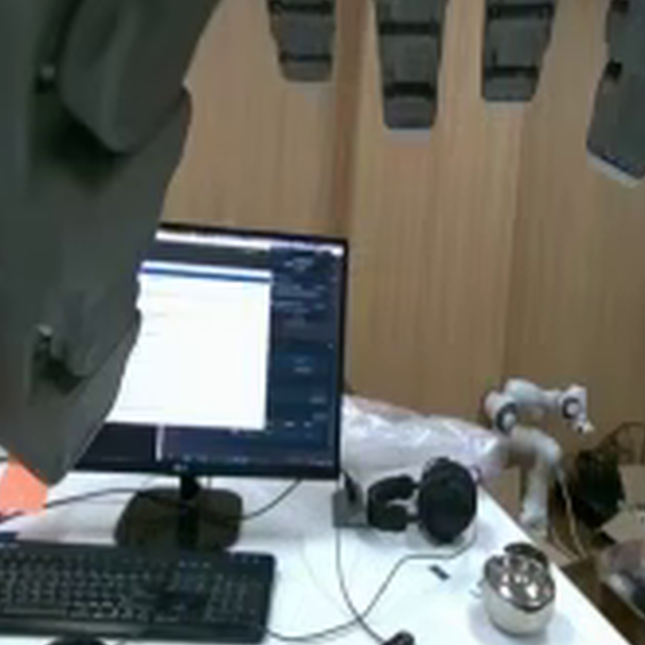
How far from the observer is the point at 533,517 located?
2627 millimetres

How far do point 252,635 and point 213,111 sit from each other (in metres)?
2.14

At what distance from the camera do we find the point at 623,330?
3.02 meters

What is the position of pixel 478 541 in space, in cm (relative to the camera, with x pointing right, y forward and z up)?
(29.0, 98.6, -30.5)

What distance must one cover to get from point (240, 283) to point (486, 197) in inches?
75.15

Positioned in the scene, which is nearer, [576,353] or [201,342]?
[201,342]

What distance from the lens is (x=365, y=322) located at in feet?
8.32

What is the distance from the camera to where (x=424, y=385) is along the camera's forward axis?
2600 mm

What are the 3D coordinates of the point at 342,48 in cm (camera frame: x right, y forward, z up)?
(9.6, 257.1, 101.1)

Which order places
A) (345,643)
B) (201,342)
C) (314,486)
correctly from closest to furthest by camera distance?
(345,643) < (201,342) < (314,486)

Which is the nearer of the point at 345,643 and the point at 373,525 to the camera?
the point at 345,643

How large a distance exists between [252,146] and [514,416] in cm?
158.3

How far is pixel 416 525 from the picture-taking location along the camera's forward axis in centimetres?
102.4

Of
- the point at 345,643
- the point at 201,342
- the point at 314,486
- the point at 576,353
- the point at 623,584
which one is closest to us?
the point at 345,643

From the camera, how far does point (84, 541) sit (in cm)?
91.5

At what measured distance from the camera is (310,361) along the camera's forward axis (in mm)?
961

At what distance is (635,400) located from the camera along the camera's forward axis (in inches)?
120.83

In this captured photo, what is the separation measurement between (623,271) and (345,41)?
189.4 centimetres

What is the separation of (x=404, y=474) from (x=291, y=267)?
0.40 m

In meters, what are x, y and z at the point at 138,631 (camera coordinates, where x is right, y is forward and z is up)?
(-0.235, 0.732, -0.299)

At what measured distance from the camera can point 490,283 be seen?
2599 mm

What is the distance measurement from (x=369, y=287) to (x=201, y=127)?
38.47 inches

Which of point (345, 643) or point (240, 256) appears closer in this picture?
point (345, 643)
